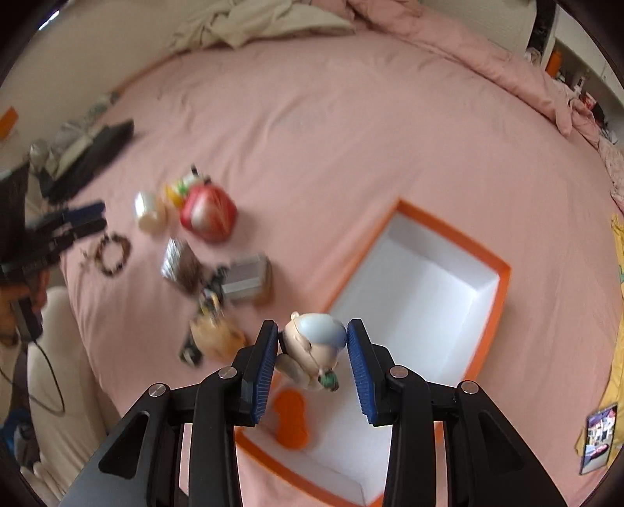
The depth at the small doll keychain seen at [316, 343] is 10.5 centimetres.
Out of point [142, 428] and the orange box seen at [503, 273], the one further from the camera is the orange box seen at [503, 273].
In this photo, of the orange tag seen at [290, 419] and point [294, 215], the more distant one is point [294, 215].
Looking through the camera, point [181, 170] is about 31.3 centimetres away.
